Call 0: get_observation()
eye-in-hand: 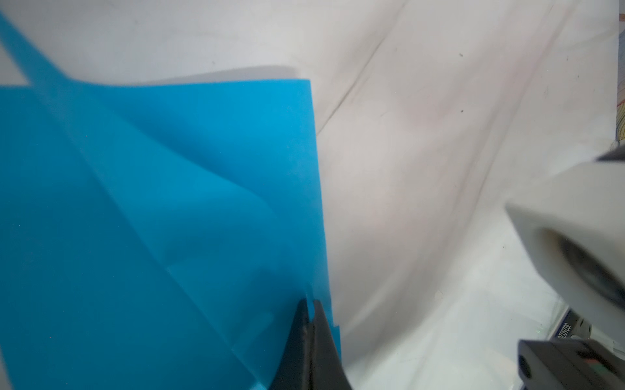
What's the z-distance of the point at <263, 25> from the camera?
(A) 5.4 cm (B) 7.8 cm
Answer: (B) 7.8 cm
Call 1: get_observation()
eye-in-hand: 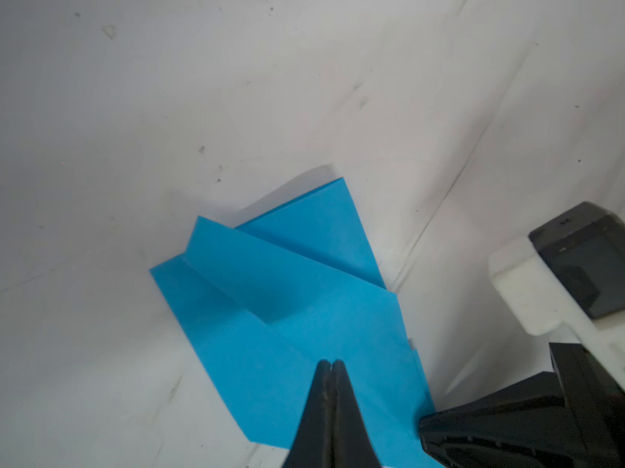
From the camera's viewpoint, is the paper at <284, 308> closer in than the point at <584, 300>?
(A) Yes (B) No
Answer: (B) No
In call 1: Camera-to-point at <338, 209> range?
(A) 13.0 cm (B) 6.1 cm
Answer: (A) 13.0 cm
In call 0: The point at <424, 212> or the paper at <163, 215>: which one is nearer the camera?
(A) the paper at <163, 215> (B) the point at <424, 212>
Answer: (A) the paper at <163, 215>
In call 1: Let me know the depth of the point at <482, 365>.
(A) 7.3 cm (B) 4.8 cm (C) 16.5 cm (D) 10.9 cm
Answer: (C) 16.5 cm
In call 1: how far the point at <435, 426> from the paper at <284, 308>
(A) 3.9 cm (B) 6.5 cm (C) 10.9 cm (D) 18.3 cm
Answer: (C) 10.9 cm
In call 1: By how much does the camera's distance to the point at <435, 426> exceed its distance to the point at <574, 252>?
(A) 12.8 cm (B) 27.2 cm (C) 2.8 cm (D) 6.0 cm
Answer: (D) 6.0 cm
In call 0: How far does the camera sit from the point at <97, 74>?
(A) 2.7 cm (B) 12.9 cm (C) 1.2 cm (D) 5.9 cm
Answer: (D) 5.9 cm
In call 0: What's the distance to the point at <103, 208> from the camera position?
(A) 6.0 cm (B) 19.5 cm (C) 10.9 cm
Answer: (A) 6.0 cm
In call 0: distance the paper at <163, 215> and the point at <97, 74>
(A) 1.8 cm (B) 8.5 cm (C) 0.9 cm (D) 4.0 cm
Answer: (D) 4.0 cm
